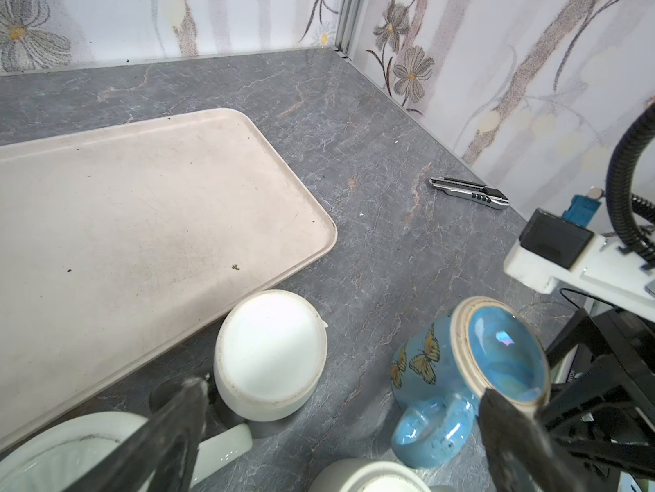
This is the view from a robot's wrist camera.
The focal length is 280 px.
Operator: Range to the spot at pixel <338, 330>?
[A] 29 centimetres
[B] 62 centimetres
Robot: A
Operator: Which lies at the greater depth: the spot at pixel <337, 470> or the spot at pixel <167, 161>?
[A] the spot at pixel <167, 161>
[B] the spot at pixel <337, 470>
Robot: A
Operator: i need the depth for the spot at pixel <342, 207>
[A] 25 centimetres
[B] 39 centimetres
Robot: B
